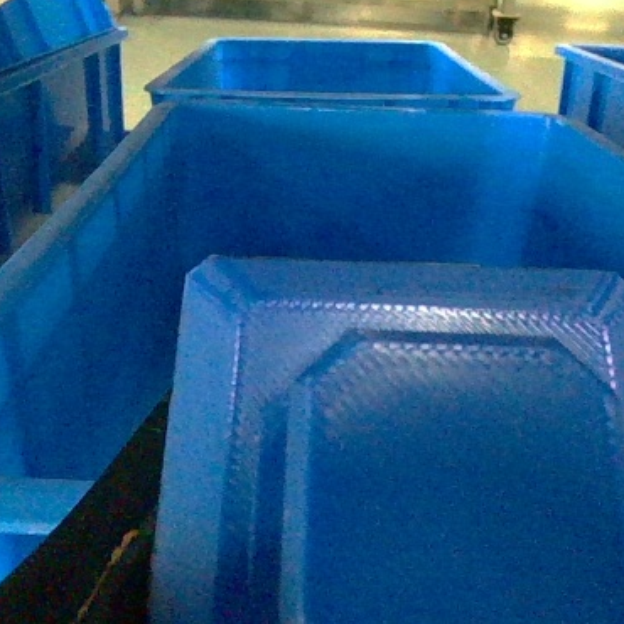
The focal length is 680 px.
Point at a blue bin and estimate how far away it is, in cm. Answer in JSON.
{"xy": [289, 71], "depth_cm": 96.1}
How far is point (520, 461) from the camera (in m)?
0.062
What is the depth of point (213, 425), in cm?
6.2
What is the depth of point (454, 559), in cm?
6.0
